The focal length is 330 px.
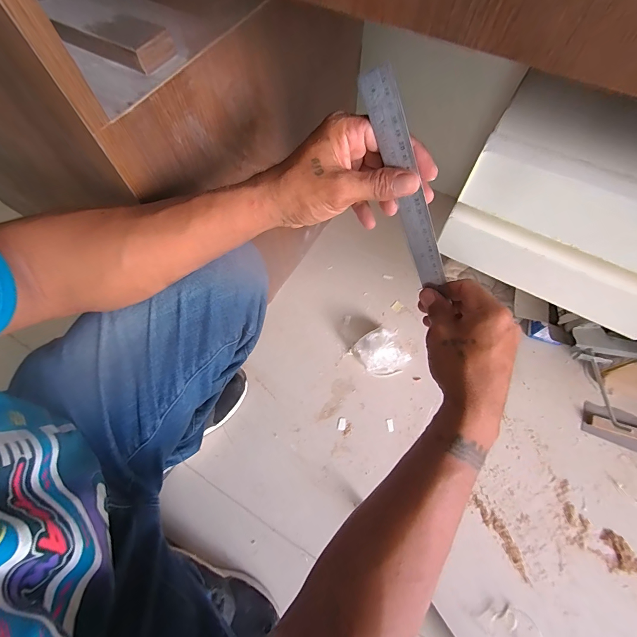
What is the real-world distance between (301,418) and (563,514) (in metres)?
0.50

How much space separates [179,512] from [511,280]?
0.63 metres

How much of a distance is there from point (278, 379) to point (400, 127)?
53.7 centimetres

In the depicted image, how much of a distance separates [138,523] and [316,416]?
35.3 cm

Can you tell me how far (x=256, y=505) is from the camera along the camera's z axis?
0.59m

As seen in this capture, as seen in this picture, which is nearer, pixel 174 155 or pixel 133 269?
pixel 133 269

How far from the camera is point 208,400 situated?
473mm

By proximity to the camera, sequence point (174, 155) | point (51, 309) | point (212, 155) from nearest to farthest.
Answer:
point (51, 309), point (174, 155), point (212, 155)

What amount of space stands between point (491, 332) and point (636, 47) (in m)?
0.20

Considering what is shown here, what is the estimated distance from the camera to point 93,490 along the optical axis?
30.3 centimetres

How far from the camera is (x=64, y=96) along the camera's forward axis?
9.68 inches

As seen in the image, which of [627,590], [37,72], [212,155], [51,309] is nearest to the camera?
[37,72]

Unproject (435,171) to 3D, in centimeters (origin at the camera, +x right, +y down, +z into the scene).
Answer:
(9.6, -12.1, 27.5)

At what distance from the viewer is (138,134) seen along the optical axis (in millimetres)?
304

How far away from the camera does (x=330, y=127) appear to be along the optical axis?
273mm

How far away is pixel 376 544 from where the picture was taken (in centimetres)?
26.6

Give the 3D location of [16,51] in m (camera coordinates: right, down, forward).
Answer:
(-0.206, -0.183, 0.228)

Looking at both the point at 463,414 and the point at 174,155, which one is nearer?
the point at 463,414

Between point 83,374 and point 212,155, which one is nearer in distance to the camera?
point 83,374

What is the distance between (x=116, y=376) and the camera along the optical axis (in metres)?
0.35

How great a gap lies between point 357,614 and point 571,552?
56.4cm

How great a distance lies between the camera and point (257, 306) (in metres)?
0.38

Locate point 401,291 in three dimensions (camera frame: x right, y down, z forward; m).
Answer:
(0.194, -0.063, 0.780)
